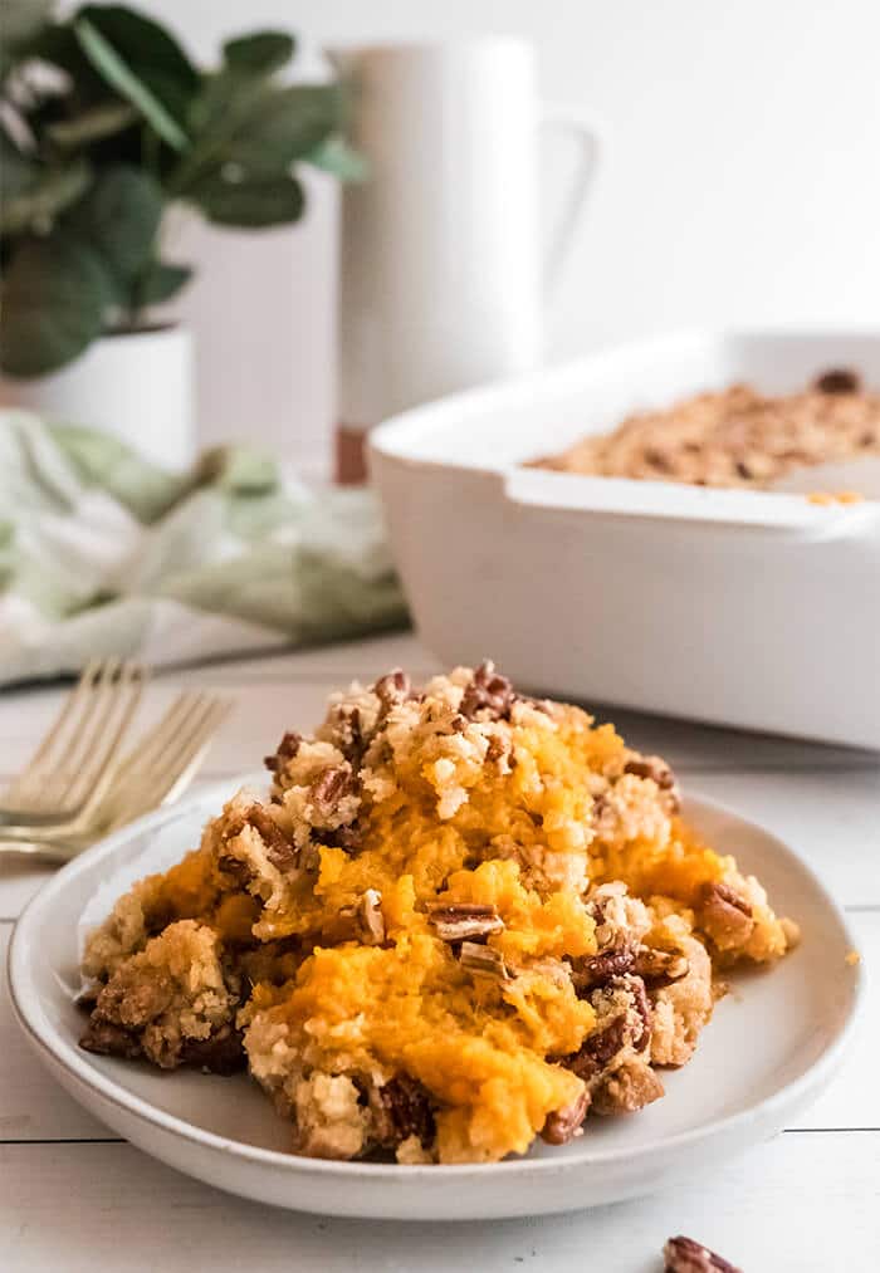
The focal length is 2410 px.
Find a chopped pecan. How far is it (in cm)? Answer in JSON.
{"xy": [641, 1012], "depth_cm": 61.7}
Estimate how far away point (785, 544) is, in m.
0.76
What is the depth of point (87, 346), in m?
1.06
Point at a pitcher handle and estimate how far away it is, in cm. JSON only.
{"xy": [577, 186], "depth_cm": 114.8}
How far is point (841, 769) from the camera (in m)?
0.82
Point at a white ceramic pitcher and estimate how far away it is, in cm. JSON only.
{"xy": [444, 224], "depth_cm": 106.6}
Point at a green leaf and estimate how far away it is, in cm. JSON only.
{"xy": [254, 126], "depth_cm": 107.8}
